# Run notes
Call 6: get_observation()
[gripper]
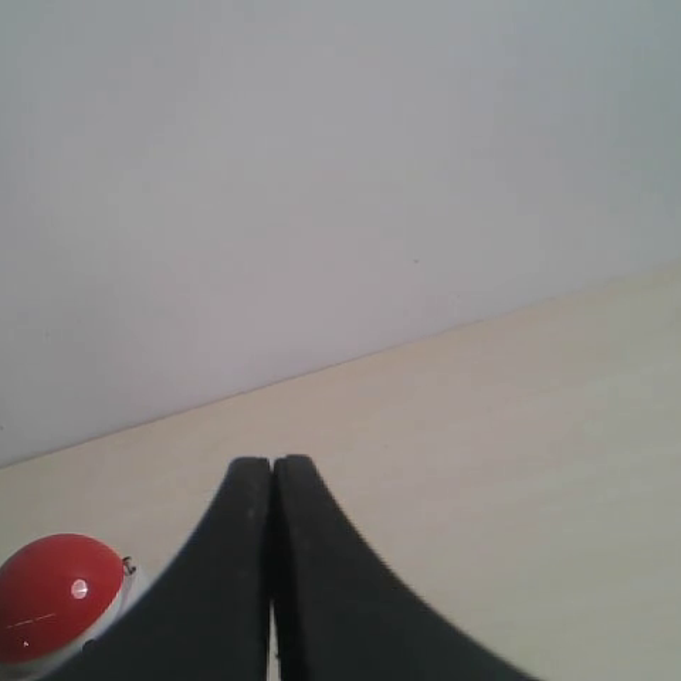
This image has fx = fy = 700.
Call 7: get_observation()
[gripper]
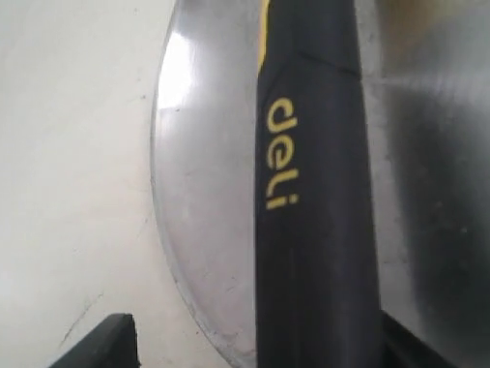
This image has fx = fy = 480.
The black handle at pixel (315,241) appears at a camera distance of 9 cm.
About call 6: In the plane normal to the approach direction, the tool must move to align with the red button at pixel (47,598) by 12 cm to the left and 22 cm down.
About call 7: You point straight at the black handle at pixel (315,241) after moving 1 cm to the right and 4 cm up.
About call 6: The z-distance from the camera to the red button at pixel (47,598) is 41 cm.
